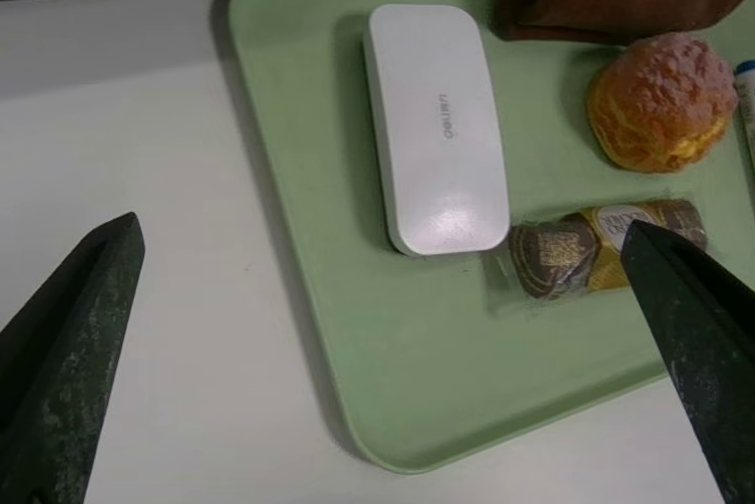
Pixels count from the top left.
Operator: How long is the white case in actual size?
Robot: 0.130 m.
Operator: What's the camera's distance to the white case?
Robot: 0.324 m.
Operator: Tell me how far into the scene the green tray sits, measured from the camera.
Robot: 0.332 m.
